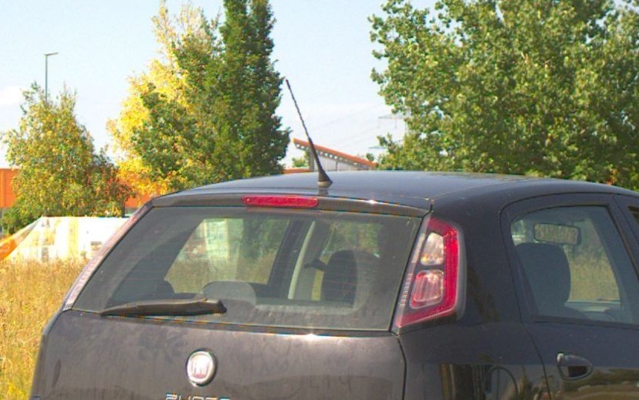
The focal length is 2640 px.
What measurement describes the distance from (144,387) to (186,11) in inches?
2658

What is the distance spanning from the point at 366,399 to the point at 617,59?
43.0 meters

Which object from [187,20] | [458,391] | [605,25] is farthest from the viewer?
[187,20]

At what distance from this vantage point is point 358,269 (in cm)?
734

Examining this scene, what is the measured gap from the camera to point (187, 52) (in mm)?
74669

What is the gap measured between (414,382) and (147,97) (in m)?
67.2

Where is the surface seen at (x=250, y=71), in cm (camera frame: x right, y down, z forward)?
(-147, -272, 5629)

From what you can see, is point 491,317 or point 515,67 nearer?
point 491,317

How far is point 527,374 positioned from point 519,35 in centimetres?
4493

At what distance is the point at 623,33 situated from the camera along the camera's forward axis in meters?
48.8

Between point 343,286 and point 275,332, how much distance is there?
9.0 inches

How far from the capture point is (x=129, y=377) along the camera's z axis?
7.21 m

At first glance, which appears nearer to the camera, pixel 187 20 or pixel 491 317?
pixel 491 317

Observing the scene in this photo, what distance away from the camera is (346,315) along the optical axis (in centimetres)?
707

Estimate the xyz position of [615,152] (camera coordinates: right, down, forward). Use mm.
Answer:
(5505, -883, 49740)

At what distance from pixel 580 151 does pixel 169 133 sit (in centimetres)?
1660

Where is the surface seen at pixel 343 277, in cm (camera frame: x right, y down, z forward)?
(6, 21, 718)

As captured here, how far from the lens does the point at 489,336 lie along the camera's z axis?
7.43 metres

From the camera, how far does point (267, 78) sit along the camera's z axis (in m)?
56.4

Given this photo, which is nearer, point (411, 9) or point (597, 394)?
point (597, 394)

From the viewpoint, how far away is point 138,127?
74.7 m

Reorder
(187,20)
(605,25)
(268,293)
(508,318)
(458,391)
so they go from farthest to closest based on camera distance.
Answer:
(187,20) > (605,25) > (268,293) > (508,318) > (458,391)

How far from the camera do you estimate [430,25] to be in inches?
1962
